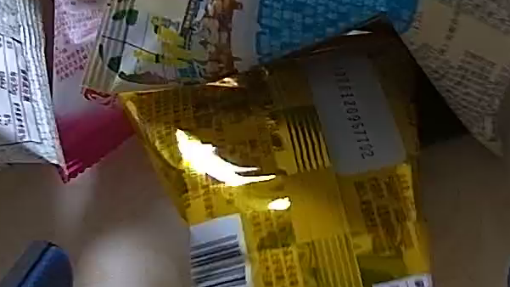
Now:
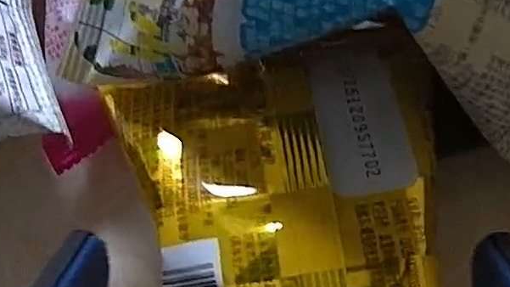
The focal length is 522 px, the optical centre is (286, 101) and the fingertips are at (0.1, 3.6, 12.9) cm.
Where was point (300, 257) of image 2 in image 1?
[311, 227]
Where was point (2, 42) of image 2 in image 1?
[13, 78]
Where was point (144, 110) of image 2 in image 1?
[165, 111]
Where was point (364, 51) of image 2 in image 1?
[354, 54]
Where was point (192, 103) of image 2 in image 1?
[207, 104]
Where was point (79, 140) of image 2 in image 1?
[81, 159]
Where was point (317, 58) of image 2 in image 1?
[314, 61]
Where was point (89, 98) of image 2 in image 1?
[102, 113]
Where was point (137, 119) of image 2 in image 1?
[159, 119]
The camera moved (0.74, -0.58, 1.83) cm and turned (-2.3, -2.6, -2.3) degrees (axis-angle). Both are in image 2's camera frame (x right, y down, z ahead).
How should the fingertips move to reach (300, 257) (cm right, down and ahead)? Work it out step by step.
In image 1: (311, 227)
Lens distortion: small
Without the rotation = (311, 227) rotated by (2.3, 2.6, 2.3) degrees = (330, 207)
Parallax in y = 207 - 257 = -50 px
Pixels from centre = 207 - 101 = 106 px
Depth = (focal length * move down - pixels from centre * move ahead) / parallax = (522 * (-0.58) - 106 * 1.83) / (-50) = (-302.76 - 193.98) / (-50) = -496.74 / (-50) = 9.9 cm
Right of the camera = (x - centre x) * depth / focal length = (300 - 286) * 9.9 / 522 = 0.3 cm
Down from the camera = (y - centre y) * depth / focal length = (257 - 101) * 9.9 / 522 = 3.0 cm
Offset = (right, down, depth) - fingertips = (0.3, 3.0, 9.9) - (0.1, 3.6, 12.9) = (0.2, -0.6, -3.0) cm
Between the fingers? maybe
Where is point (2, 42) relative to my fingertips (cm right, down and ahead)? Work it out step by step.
In image 1: (13, 78)
Lens distortion: too large to triangulate
Depth by eye ≈ 13.4 cm
Right of the camera ≈ -8.2 cm
Down from the camera ≈ -1.7 cm
Offset = (right, down, depth) - fingertips = (-8.2, -1.7, 13.4) - (0.1, 3.6, 12.9) = (-8.3, -5.3, 0.5) cm
Between the fingers? no
